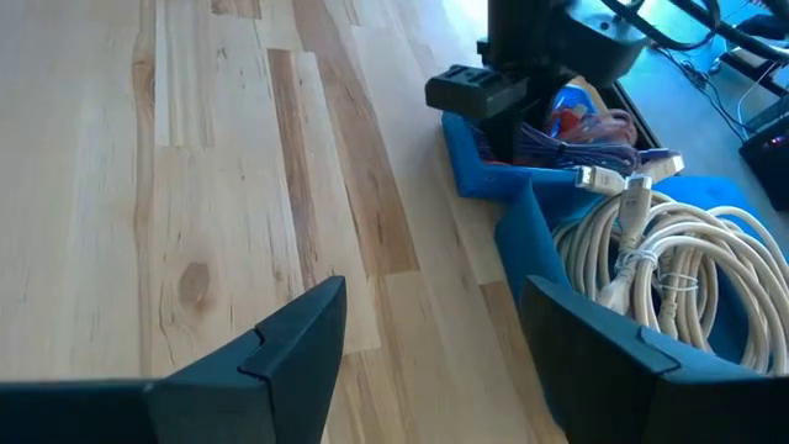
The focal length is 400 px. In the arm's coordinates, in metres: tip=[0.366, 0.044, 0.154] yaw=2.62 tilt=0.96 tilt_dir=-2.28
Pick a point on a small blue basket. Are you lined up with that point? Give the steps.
Small blue basket: pixel (486, 180)
Going straight down, the gripper lands at: (349, 392)
Offset right in the picture ~ 0.094 m
Offset up in the picture ~ 0.160 m
Picture right, in the arm's axes = (cos(yaw), sin(yaw)) = (cos(2.62), sin(2.62)) = (-0.867, 0.498)
Picture up, in the arm's axes = (-sin(yaw), cos(yaw)) = (-0.498, -0.867)
Move = offset right * picture right + offset up * picture up = 0.094 * (-0.867, 0.498) + 0.160 * (-0.498, -0.867) = (-0.161, -0.092) m
New position = tip + move = (0.366, 0.044) + (-0.161, -0.092) = (0.205, -0.048) m
Length of the move = sqrt((-0.161)**2 + (-0.092)**2) = 0.185 m
Lined up (within 0.02 m)? 0.185 >= 0.02, so no
